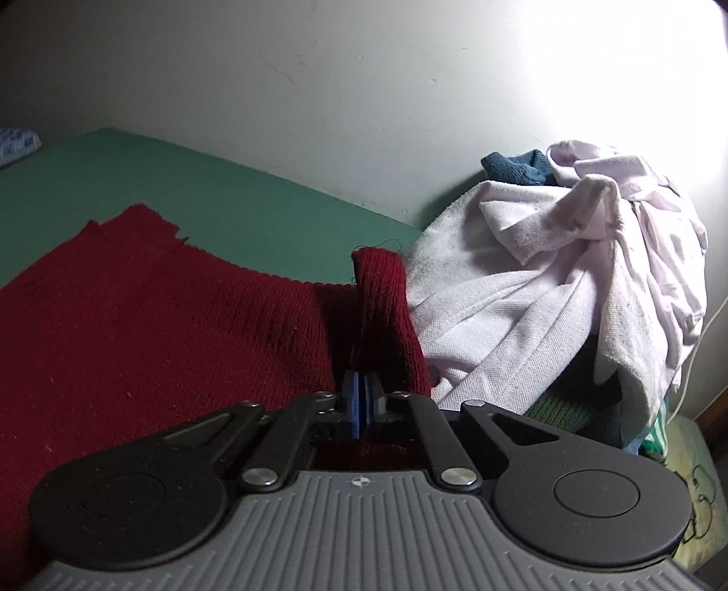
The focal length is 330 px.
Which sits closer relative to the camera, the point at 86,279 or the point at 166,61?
the point at 86,279

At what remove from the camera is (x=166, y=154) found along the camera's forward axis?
34.2 cm

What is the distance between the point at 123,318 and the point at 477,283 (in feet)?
0.65

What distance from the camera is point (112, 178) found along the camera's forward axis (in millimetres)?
263

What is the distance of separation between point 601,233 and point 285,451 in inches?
8.31

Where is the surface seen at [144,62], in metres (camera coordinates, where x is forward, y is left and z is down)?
(0.310, 0.303, -0.327)

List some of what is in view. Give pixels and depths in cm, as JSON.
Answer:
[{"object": "blue garment", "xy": [519, 167], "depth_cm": 32.0}]

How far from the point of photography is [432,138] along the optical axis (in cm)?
37.3

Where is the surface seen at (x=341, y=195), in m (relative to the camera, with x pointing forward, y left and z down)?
(0.424, 0.025, -0.132)

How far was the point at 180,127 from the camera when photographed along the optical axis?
1.219 feet

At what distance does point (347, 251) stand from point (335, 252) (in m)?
0.01

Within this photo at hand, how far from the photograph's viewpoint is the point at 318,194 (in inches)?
15.61

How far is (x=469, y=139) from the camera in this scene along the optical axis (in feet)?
1.21

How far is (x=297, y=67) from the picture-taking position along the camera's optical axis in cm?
33.0

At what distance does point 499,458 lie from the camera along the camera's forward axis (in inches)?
2.53

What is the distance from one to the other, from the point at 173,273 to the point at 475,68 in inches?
14.99

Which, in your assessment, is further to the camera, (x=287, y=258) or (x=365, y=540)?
(x=287, y=258)

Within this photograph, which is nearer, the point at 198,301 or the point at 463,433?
the point at 463,433
